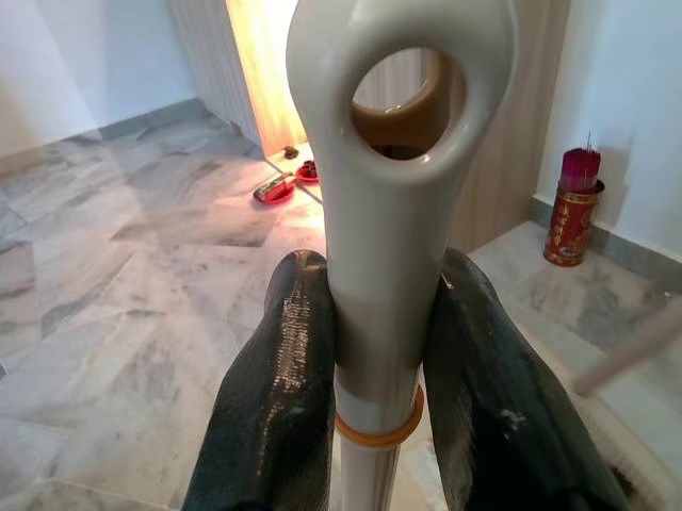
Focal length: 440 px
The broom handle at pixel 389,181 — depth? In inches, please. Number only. 2.3
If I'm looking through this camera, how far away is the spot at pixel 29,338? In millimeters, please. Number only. 1189
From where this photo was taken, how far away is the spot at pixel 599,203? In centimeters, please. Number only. 112.6
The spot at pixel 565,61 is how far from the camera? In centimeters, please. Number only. 104.0
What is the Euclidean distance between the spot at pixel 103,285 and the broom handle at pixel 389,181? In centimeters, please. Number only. 148.8
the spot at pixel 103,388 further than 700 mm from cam Yes.
